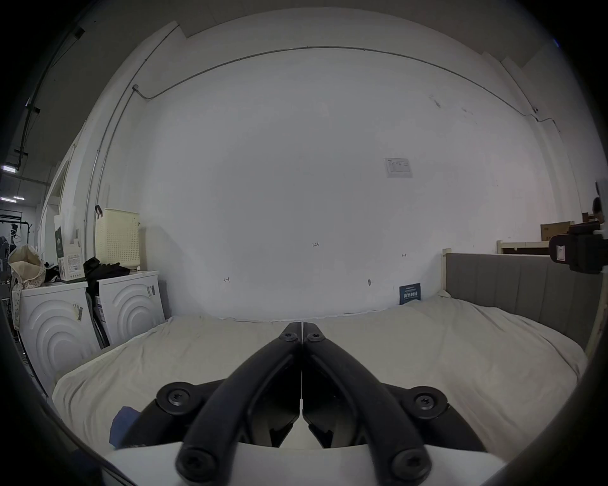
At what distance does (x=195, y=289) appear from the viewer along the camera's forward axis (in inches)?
46.79

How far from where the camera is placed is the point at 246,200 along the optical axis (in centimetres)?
117.5

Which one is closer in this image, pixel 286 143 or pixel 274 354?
pixel 274 354

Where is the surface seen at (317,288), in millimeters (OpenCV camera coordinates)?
(87, 287, 1135)

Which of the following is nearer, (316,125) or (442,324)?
(442,324)

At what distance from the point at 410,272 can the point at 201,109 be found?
7.429 ft

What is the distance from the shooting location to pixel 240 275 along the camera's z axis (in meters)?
1.166

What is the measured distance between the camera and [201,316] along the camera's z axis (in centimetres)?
105.9

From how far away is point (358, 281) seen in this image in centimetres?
112.5

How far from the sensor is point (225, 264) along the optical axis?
117.5cm

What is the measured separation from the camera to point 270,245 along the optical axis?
1.160m

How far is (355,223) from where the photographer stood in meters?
1.138

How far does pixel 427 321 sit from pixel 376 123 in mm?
1408

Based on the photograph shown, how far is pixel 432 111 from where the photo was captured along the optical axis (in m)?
1.119

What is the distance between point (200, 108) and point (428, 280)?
8.043 feet

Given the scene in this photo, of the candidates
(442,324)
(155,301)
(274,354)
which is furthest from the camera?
(155,301)

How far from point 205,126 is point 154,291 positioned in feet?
4.687

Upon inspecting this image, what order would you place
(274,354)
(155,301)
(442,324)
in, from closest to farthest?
(274,354) → (442,324) → (155,301)

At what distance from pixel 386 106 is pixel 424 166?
61.9 cm

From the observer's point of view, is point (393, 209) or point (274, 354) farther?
point (393, 209)

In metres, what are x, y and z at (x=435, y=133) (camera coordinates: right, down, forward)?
(1.164, -0.980, 1.115)

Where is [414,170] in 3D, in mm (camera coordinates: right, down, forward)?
(834, -555, 1124)

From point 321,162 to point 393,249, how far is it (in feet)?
2.509
